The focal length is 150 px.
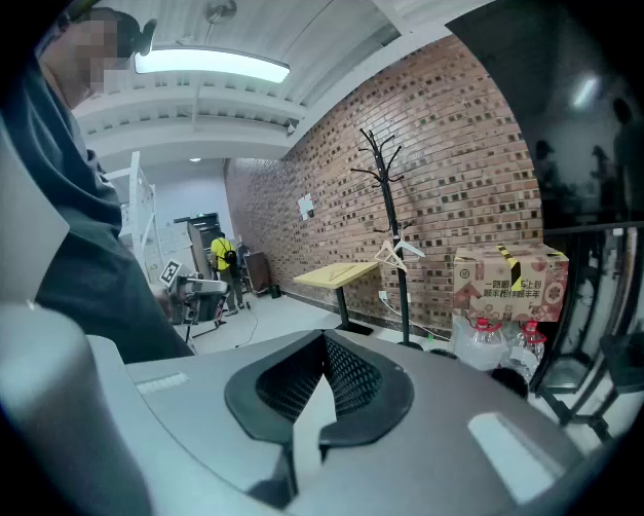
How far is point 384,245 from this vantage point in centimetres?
102.9

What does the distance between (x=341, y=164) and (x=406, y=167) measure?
27.13 inches

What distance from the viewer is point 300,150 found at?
6.144ft

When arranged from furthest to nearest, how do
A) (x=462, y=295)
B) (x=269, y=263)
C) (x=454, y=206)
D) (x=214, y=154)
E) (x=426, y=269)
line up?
(x=269, y=263) → (x=214, y=154) → (x=426, y=269) → (x=454, y=206) → (x=462, y=295)

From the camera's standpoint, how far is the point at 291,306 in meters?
2.729

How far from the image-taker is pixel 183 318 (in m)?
0.276

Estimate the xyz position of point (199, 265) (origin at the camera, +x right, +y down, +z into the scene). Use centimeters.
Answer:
(-208.5, 13.7, 224.0)

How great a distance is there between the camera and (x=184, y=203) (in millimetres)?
5132

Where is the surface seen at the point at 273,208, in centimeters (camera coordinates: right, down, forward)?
(-93.0, -95.9, 282.1)

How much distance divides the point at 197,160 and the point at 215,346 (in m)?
7.775

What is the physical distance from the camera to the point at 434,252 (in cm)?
103.2

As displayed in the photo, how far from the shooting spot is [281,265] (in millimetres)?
3144

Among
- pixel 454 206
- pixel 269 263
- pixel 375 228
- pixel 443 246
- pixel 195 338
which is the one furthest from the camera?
pixel 269 263

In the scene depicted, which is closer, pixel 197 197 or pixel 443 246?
pixel 443 246

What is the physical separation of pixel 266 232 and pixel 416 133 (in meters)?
3.208

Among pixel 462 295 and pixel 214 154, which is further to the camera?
pixel 214 154

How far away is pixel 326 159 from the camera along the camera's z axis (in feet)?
5.236

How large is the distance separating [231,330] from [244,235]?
3611 millimetres

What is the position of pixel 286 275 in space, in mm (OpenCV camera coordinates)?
(-733, 368, 3095)

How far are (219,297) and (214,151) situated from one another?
7.608ft

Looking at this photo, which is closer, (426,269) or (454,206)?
(454,206)

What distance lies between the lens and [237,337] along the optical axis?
6.267ft

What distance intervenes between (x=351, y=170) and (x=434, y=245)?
32.90 inches
